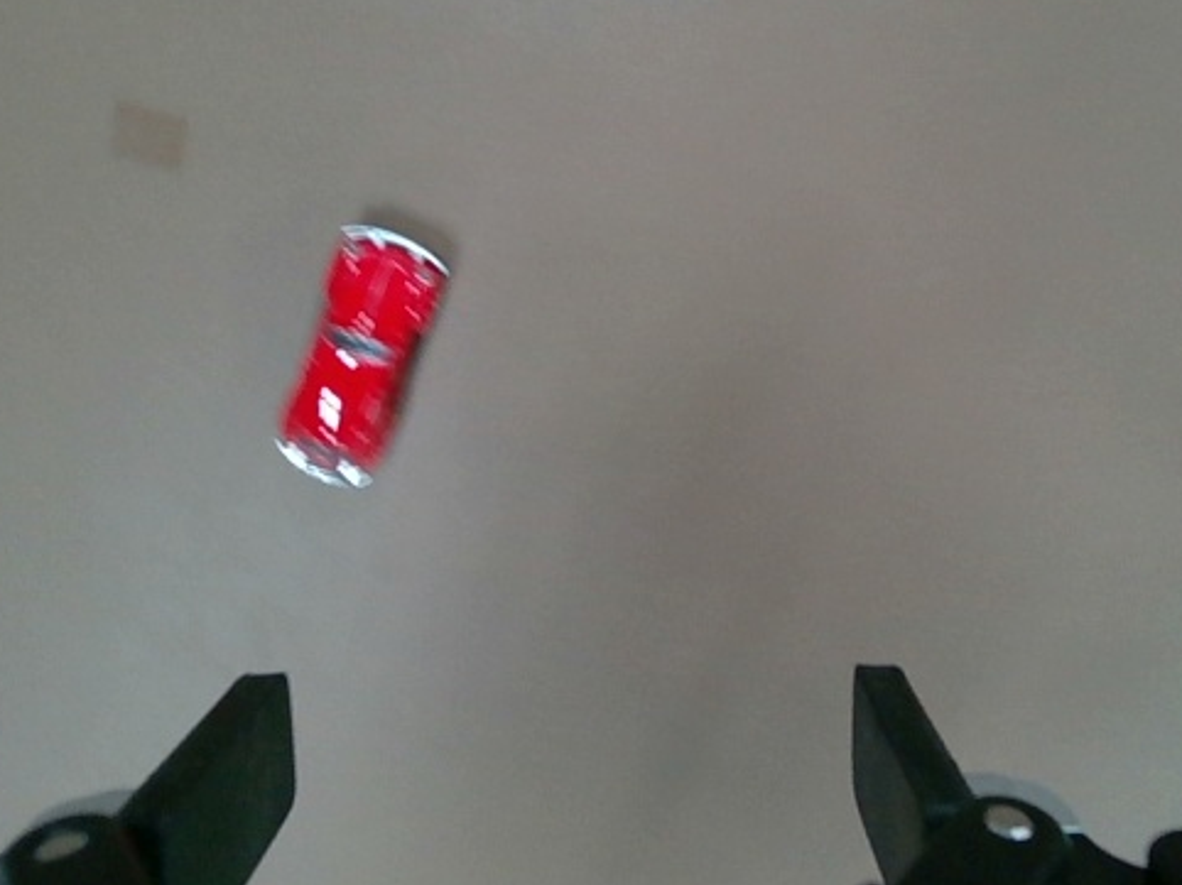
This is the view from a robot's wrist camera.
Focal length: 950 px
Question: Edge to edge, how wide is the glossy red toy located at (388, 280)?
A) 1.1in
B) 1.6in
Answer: B)

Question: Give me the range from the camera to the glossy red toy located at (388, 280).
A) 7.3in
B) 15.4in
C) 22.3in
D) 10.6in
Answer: B)

